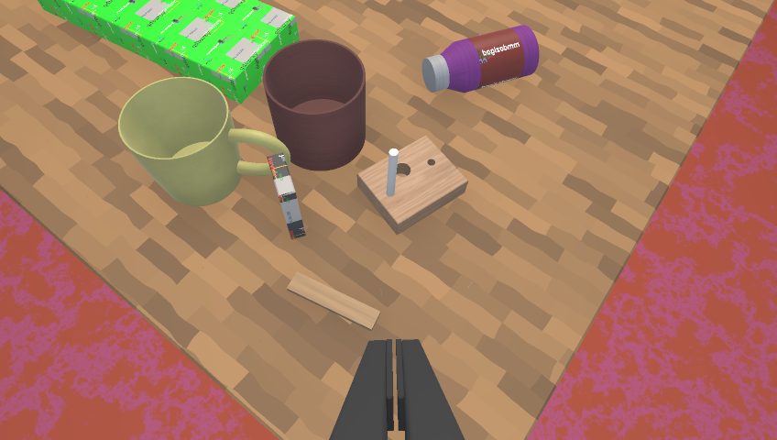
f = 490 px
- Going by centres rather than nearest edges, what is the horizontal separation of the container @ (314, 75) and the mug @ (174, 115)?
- ~4.0 inches
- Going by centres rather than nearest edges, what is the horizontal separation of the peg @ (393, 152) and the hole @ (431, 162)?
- ~1.7 inches
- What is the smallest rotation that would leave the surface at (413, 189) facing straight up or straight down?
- ~0 deg
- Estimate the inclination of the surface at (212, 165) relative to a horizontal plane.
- ~87 deg
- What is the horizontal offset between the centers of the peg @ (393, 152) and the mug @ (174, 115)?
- ~6.0 inches
